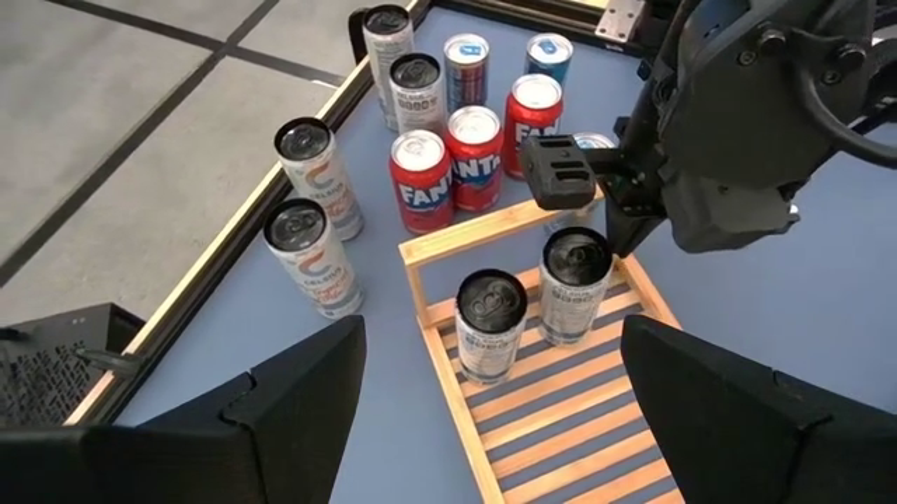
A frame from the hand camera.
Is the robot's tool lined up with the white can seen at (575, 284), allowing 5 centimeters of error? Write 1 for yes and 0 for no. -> 0
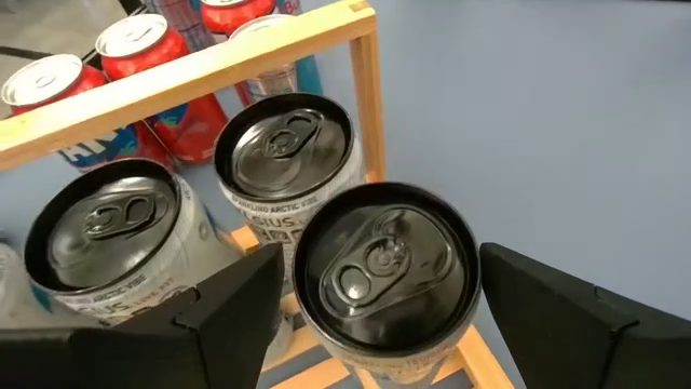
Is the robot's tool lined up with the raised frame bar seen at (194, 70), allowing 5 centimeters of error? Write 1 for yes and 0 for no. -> 0
